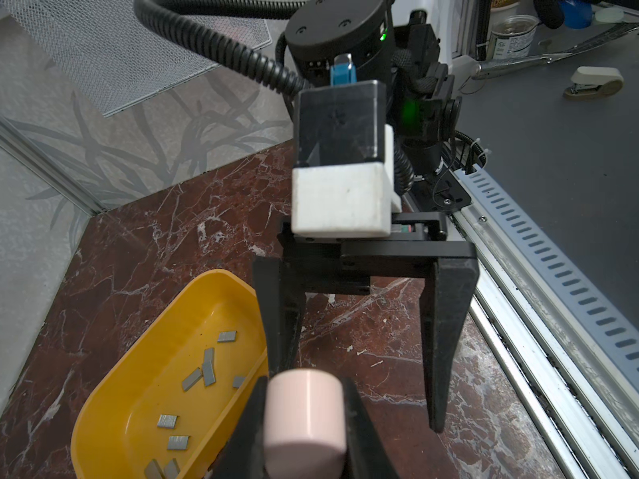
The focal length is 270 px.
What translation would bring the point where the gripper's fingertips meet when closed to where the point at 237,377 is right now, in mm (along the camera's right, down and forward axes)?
(-102, 116, 249)

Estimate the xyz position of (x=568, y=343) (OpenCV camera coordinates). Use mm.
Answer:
(256, 101, 289)

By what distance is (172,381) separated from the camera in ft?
1.196

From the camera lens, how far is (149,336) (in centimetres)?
34.8

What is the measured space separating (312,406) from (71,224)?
86.8 cm

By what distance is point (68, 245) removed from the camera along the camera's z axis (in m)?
0.629

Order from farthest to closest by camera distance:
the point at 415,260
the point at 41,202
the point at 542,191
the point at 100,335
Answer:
the point at 41,202 > the point at 100,335 > the point at 542,191 > the point at 415,260

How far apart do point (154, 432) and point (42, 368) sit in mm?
282

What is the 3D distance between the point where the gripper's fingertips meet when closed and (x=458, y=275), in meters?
0.092

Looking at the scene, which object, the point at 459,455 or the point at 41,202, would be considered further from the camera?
the point at 41,202

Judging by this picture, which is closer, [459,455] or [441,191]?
[459,455]

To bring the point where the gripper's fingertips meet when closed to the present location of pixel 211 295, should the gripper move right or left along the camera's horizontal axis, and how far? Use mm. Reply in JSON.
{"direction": "left", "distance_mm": 159}

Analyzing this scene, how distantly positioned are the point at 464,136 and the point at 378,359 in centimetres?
38.9

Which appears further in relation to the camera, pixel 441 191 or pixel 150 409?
pixel 441 191

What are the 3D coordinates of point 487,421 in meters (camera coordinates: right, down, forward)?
(0.163, 0.166, 0.271)

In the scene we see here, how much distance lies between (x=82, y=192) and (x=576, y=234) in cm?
101.0

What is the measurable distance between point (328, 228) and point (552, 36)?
78.1 centimetres

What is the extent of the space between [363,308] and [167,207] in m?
0.506

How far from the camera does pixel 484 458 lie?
0.257 m

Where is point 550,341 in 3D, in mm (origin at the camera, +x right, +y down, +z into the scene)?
(244, 101, 296)

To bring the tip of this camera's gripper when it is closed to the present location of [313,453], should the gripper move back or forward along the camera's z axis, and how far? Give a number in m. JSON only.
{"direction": "back", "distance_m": 0.031}

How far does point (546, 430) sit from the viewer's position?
0.258m

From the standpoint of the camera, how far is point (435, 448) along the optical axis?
268 mm

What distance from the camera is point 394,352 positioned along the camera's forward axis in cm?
32.5

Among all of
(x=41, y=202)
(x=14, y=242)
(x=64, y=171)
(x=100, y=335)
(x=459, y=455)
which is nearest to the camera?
(x=459, y=455)

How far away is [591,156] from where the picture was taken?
40.8cm

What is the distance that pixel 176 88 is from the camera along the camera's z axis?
1.923ft
